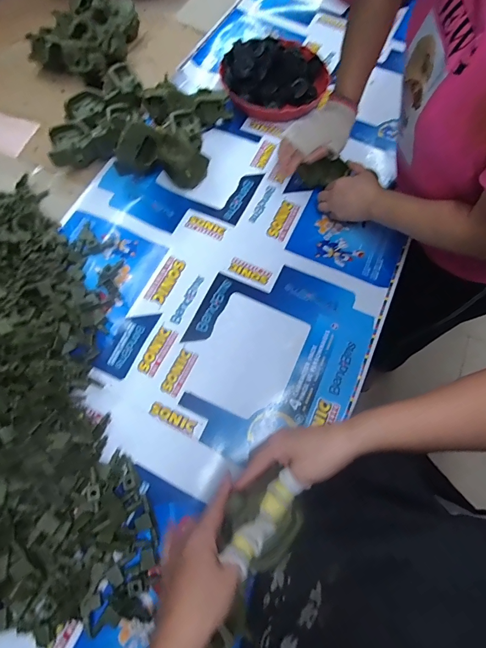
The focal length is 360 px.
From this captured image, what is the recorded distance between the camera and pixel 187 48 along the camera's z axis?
2.811ft

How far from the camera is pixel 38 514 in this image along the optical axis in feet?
1.54

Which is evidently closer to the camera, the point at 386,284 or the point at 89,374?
the point at 89,374

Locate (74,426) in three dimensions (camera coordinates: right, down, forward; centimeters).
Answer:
(-23.9, 14.5, 51.6)

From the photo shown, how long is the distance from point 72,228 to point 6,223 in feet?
0.34

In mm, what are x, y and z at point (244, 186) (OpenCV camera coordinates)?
(4, -277, 735)

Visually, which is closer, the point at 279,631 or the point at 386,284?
the point at 279,631

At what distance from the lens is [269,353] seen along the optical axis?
2.017ft

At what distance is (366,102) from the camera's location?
929mm

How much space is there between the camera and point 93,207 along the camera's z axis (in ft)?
2.26

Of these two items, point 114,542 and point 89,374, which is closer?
point 114,542

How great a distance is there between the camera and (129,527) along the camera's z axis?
1.647 feet

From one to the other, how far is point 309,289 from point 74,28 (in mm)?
749

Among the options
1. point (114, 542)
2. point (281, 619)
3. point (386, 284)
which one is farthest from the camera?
point (386, 284)

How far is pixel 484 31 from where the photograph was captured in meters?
0.35

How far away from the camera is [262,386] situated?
1.947ft

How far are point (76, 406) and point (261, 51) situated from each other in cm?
80.6

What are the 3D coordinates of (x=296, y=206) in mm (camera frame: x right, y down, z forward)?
(107, -236, 730)

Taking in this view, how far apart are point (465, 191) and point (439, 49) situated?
0.556 feet

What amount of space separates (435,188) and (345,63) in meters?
0.28

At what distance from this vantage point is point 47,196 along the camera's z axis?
2.295 ft

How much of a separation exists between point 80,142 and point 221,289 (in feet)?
1.27

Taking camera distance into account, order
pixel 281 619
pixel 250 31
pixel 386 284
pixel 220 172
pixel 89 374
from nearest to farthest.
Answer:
pixel 281 619 → pixel 89 374 → pixel 386 284 → pixel 220 172 → pixel 250 31
